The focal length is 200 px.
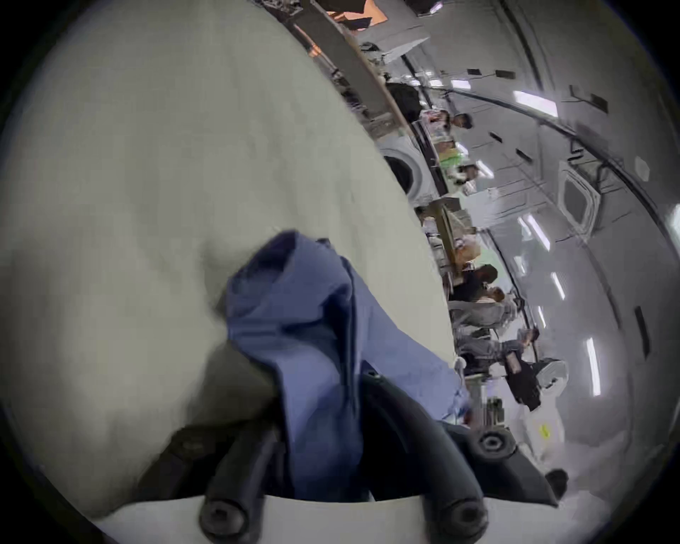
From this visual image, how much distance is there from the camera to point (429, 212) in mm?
1417

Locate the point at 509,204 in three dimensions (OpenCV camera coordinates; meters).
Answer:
(5.672, -2.295, 4.959)

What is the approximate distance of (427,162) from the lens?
106.5cm

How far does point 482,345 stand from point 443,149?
1958 mm

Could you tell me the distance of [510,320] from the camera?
1.285m

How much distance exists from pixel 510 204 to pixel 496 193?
0.618 metres

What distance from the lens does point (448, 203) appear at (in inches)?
63.02

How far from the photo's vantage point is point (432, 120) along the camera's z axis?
1.139 meters

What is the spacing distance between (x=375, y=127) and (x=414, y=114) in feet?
0.815

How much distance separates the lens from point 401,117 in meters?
0.733

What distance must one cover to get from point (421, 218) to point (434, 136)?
2.133ft

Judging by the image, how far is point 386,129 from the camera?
967 millimetres

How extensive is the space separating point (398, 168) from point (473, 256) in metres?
1.106

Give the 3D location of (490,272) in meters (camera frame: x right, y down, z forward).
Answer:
(1.463, 0.001, 1.623)

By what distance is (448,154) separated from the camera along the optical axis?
1.025m

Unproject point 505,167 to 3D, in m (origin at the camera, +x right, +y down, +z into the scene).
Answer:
(5.979, -3.820, 5.039)

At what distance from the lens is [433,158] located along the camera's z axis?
40.91 inches
